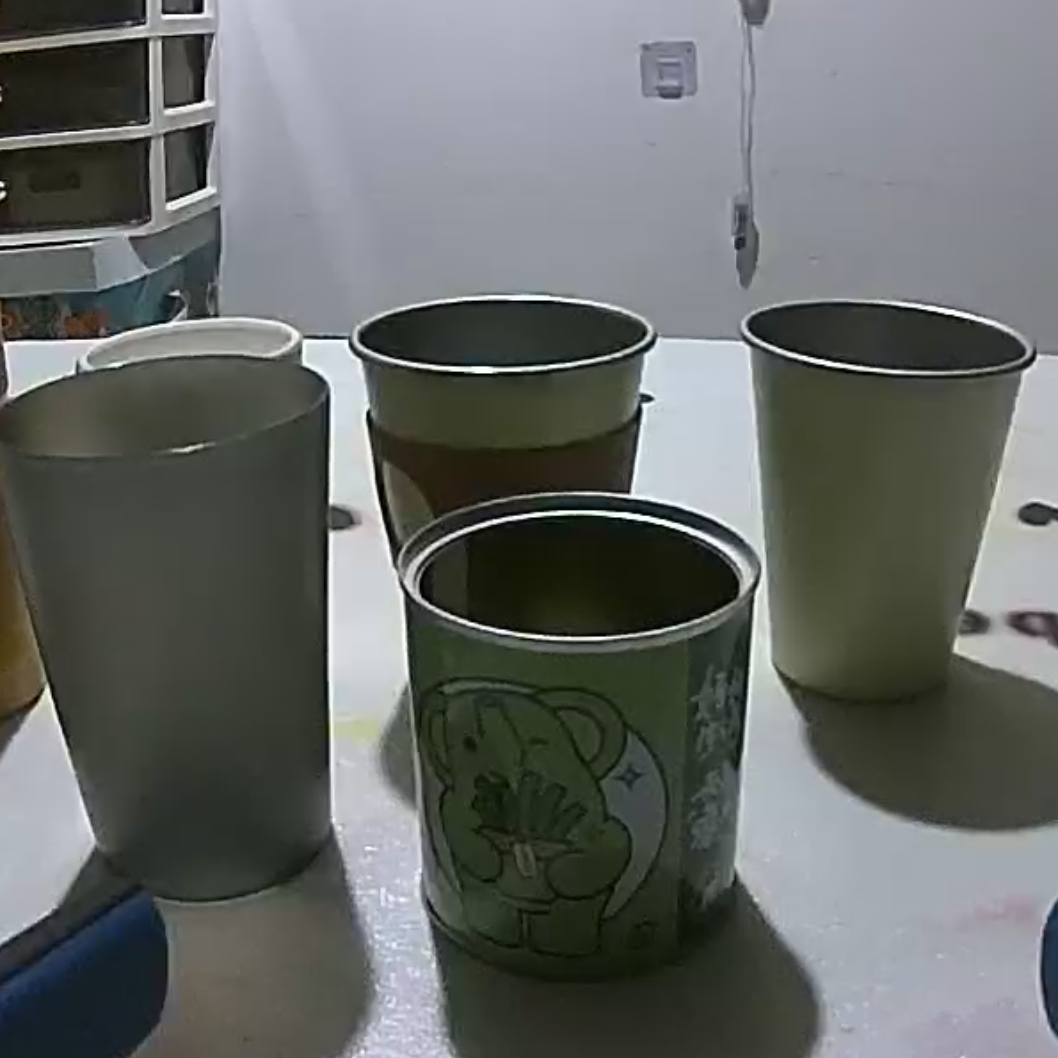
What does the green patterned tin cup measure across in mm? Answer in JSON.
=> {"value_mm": 65}
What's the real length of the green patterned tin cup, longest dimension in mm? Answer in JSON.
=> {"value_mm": 106}
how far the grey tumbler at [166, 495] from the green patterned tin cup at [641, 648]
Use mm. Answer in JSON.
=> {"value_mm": 94}
